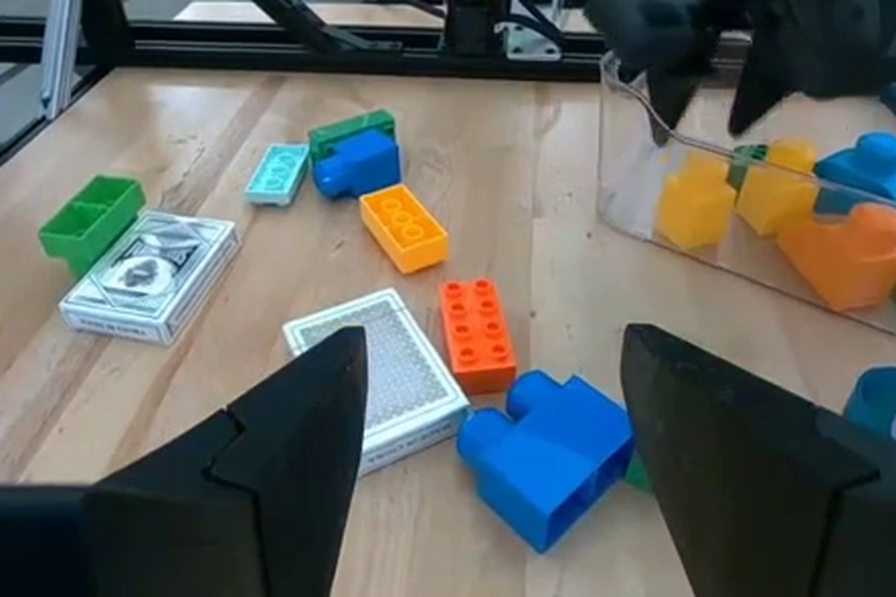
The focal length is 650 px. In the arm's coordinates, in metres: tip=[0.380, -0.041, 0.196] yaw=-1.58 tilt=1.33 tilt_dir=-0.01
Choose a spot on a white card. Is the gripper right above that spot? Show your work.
White card: pixel (385, 367)
Going straight down, the gripper lands: below the picture
Offset right in the picture ~ -0.034 m
Offset up in the picture ~ 0.154 m
Picture right, in the arm's axes = (cos(yaw), sin(yaw)) = (cos(-1.58), sin(-1.58)) = (-0.009, -1.000)
Picture up, in the arm's axes = (-sin(yaw), cos(yaw)) = (1.000, -0.009)
Move = offset right * picture right + offset up * picture up = -0.034 * (-0.009, -1.000) + 0.154 * (1.000, -0.009) = (0.154, 0.033) m
Target = tip + move = (0.380, -0.041) + (0.154, 0.033) = (0.534, -0.008) m
Length of the move = sqrt(0.154**2 + 0.033**2) = 0.157 m
Lined up (within 0.02 m)? 0.157 >= 0.02, so no
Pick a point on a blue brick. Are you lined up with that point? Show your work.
Blue brick: pixel (549, 448)
Going straight down, the gripper lands: below the picture
Offset right in the picture ~ 0.038 m
Offset up in the picture ~ 0.097 m
Picture right, in the arm's axes = (cos(yaw), sin(yaw)) = (cos(-1.58), sin(-1.58)) = (-0.009, -1.000)
Picture up, in the arm's axes = (-sin(yaw), cos(yaw)) = (1.000, -0.009)
Move = offset right * picture right + offset up * picture up = 0.038 * (-0.009, -1.000) + 0.097 * (1.000, -0.009) = (0.097, -0.039) m
Target = tip + move = (0.380, -0.041) + (0.097, -0.039) = (0.477, -0.080) m
Length of the move = sqrt(0.097**2 + (-0.039)**2) = 0.105 m
Lined up (within 0.02 m)? 0.105 >= 0.02, so no
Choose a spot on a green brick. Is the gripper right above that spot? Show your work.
Green brick: pixel (90, 217)
Going straight down, the gripper lands: below the picture
Offset right in the picture ~ -0.225 m
Offset up in the picture ~ 0.263 m
Picture right, in the arm's axes = (cos(yaw), sin(yaw)) = (cos(-1.58), sin(-1.58)) = (-0.009, -1.000)
Picture up, in the arm's axes = (-sin(yaw), cos(yaw)) = (1.000, -0.009)
Move = offset right * picture right + offset up * picture up = -0.225 * (-0.009, -1.000) + 0.263 * (1.000, -0.009) = (0.265, 0.223) m
Target = tip + move = (0.380, -0.041) + (0.265, 0.223) = (0.645, 0.182) m
Length of the move = sqrt(0.265**2 + 0.223**2) = 0.346 m
Lined up (within 0.02 m)? 0.346 >= 0.02, so no
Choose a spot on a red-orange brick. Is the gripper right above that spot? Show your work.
Red-orange brick: pixel (480, 324)
Going straight down, the gripper lands: below the picture
Offset right in the picture ~ 0.014 m
Offset up in the picture ~ 0.180 m
Picture right, in the arm's axes = (cos(yaw), sin(yaw)) = (cos(-1.58), sin(-1.58)) = (-0.009, -1.000)
Picture up, in the arm's axes = (-sin(yaw), cos(yaw)) = (1.000, -0.009)
Move = offset right * picture right + offset up * picture up = 0.014 * (-0.009, -1.000) + 0.180 * (1.000, -0.009) = (0.180, -0.016) m
Target = tip + move = (0.380, -0.041) + (0.180, -0.016) = (0.560, -0.057) m
Length of the move = sqrt(0.180**2 + (-0.016)**2) = 0.181 m
Lined up (within 0.02 m)? 0.181 >= 0.02, so no
